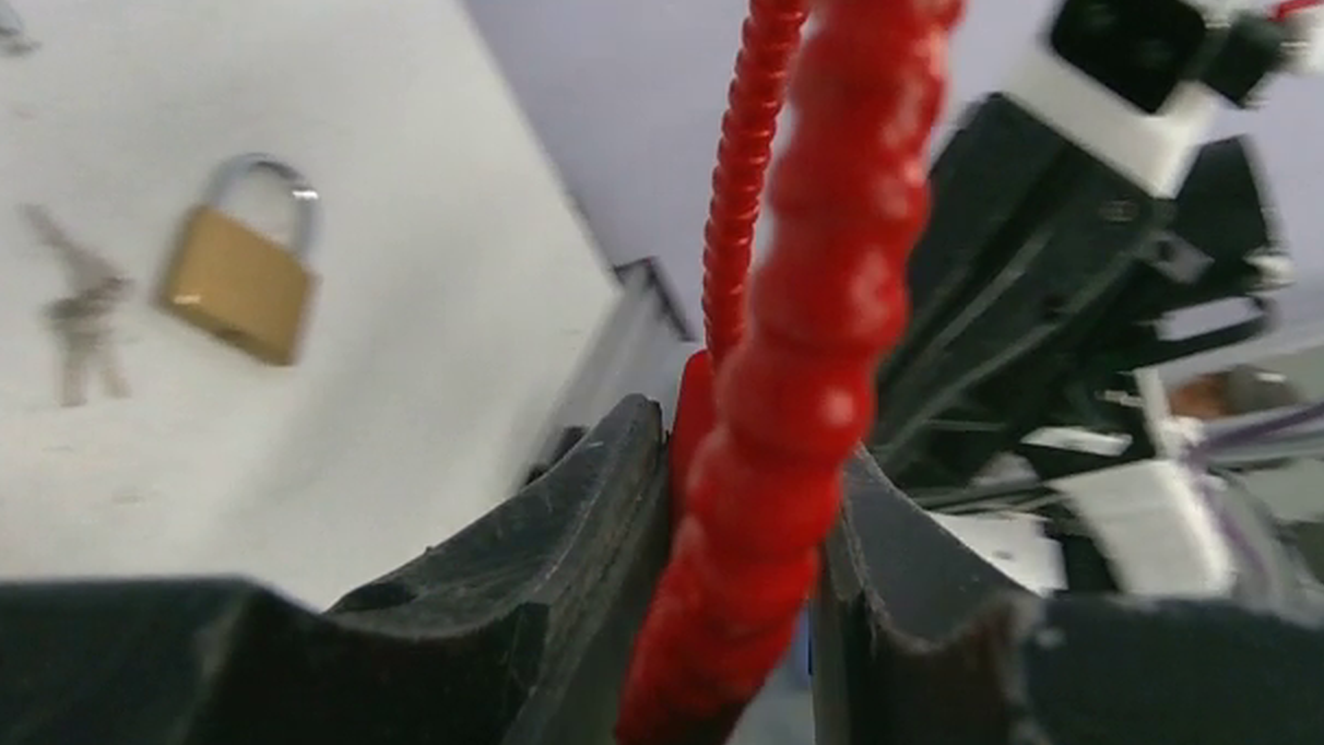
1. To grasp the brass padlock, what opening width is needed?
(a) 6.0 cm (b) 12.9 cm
a
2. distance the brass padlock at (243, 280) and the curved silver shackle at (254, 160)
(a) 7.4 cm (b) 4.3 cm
a
